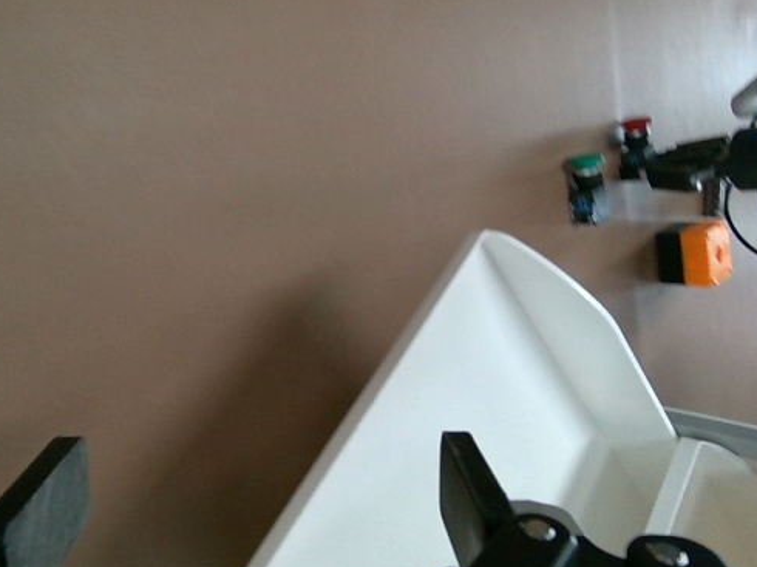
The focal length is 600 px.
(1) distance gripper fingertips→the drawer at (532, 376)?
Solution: 28.0 cm.
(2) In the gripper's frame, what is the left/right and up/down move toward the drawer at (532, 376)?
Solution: 15.9 cm right and 5.9 cm down.
